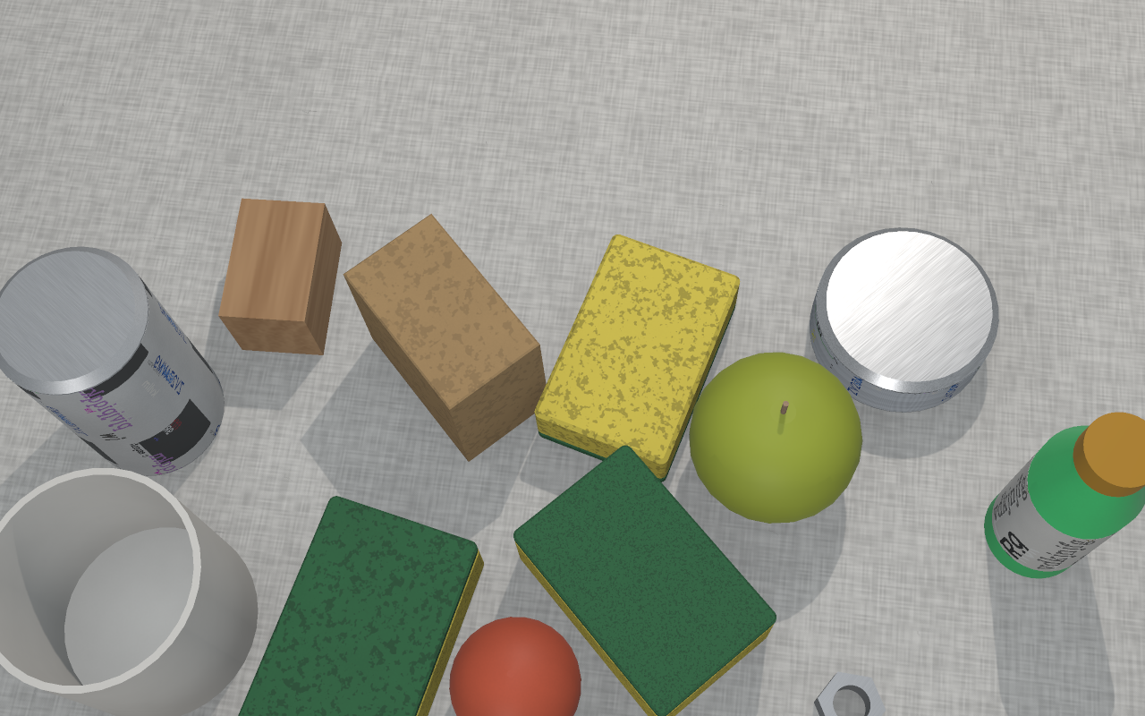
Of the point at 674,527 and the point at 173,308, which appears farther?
the point at 173,308

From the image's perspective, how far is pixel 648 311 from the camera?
2.106 ft

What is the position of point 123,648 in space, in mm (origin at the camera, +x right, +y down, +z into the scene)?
(-205, 133, 621)

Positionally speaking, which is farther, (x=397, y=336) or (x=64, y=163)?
(x=64, y=163)

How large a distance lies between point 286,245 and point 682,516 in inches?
9.02

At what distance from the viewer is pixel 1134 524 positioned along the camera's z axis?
2.062 ft

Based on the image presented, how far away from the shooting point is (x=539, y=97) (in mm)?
725

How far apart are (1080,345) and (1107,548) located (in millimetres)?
100

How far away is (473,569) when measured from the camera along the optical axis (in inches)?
23.94

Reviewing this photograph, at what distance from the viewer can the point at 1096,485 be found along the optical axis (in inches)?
20.39

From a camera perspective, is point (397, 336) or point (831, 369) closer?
point (397, 336)

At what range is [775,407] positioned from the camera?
0.581 metres

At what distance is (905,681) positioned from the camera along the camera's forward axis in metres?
0.606

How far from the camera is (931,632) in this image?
2.014ft

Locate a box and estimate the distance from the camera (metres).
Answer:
(449, 336), 0.593 metres

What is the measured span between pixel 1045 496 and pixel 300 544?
334 mm

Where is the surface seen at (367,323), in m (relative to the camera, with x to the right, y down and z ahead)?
(-0.099, -0.017, 0.652)
